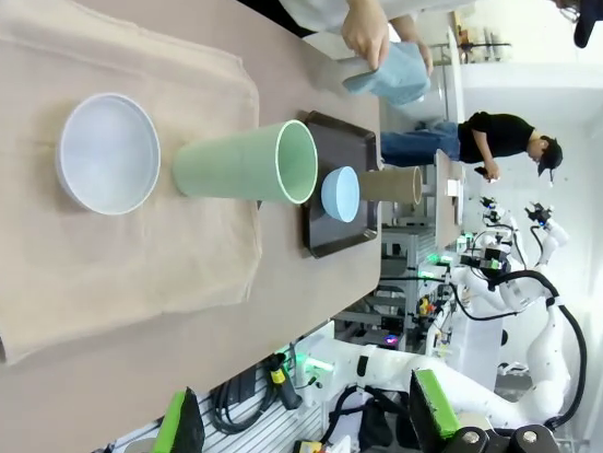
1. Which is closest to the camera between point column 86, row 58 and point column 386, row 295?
point column 86, row 58
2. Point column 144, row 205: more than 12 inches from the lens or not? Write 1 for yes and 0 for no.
1
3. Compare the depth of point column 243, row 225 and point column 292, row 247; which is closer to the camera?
point column 243, row 225
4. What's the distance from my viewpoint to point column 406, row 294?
93.6 inches
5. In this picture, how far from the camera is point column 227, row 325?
24.4 inches
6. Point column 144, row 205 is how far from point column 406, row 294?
84.8 inches
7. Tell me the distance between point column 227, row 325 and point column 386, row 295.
79.6 inches
